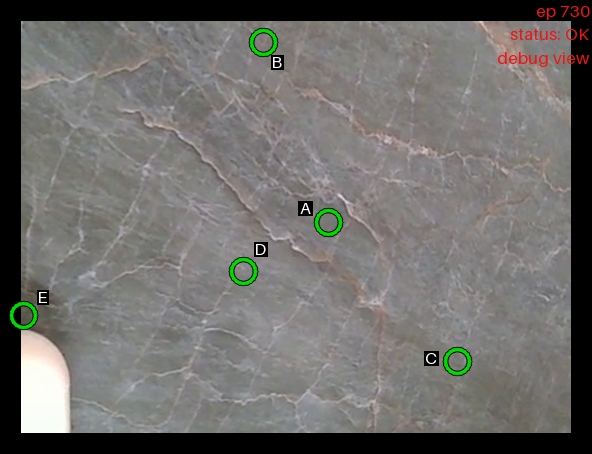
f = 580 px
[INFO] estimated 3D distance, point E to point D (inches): 2.4
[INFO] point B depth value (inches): 6.4
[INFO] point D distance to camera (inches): 6.7
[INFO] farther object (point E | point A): point A
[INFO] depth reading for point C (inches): 8.7
